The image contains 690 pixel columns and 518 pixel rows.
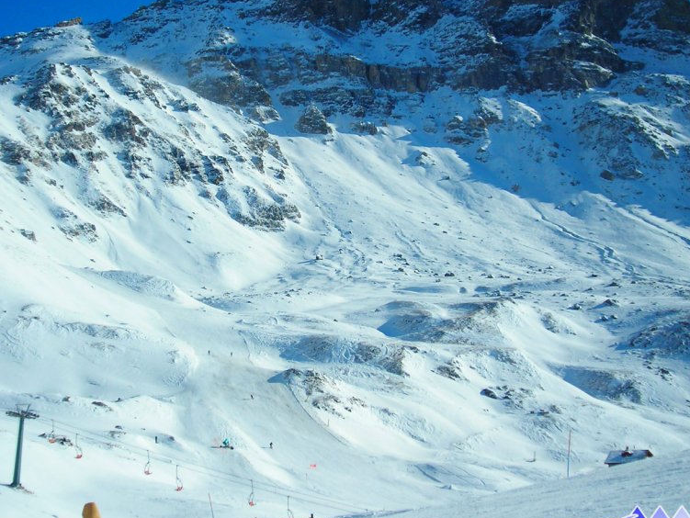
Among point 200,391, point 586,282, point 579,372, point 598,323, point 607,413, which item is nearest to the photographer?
point 200,391

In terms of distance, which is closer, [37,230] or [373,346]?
[373,346]

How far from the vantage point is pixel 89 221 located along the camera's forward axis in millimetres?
76426

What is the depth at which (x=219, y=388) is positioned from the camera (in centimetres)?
3771

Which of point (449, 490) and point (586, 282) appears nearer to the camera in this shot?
point (449, 490)

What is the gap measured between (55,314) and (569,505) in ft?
120

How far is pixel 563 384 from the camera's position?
49.4m

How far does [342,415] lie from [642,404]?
2355 centimetres

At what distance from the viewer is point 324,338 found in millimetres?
48018

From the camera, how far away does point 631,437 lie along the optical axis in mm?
41416

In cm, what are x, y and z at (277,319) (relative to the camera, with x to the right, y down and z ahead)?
(-533, 476, 5374)

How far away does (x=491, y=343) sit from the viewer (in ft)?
174

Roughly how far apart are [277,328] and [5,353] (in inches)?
785

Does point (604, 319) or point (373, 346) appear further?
point (604, 319)

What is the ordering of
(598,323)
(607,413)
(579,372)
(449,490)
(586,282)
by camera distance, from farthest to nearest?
(586,282)
(598,323)
(579,372)
(607,413)
(449,490)

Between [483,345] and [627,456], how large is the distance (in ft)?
98.8

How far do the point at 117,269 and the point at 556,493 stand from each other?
2461 inches

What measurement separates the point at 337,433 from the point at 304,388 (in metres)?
4.13

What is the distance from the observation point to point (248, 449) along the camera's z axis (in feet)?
105

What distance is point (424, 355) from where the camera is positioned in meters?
48.2

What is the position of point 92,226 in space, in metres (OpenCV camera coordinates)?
(-28.48, -3.67, 75.22)

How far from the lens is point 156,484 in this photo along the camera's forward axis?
25240 millimetres

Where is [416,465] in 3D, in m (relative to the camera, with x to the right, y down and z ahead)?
(3.54, 10.22, 34.17)
